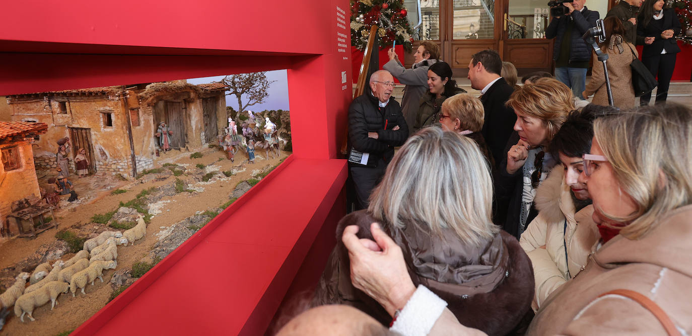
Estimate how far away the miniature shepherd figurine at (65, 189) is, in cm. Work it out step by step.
Opposite edges: (59, 175), (71, 201)
Real size ~ 10.7 cm
Apparent size = sqrt((71 - 59)**2 + (201 - 175)**2) = 29 px
Focal length ~ 420 px
Distance from the camera = focal length * real size / apparent size = 420 * 10.7 / 29 = 155.0 cm
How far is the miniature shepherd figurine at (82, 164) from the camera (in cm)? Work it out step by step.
Opposite edges: (78, 150), (85, 176)
Real size ~ 10.6 cm
Apparent size = sqrt((85 - 78)**2 + (176 - 150)**2) = 27 px
Distance from the camera = focal length * real size / apparent size = 420 * 10.6 / 27 = 164.9 cm
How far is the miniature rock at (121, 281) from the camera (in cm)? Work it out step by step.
Opposite edges: (109, 283), (131, 272)
Real size ~ 10.7 cm
Apparent size = sqrt((131 - 109)**2 + (283 - 272)**2) = 25 px
Distance from the camera = focal length * real size / apparent size = 420 * 10.7 / 25 = 179.8 cm
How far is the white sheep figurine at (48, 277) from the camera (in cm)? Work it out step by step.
Opposite edges: (24, 293), (62, 260)
Real size ~ 17.7 cm
Apparent size = sqrt((62 - 24)**2 + (293 - 260)**2) = 50 px
Distance from the camera = focal length * real size / apparent size = 420 * 17.7 / 50 = 148.7 cm
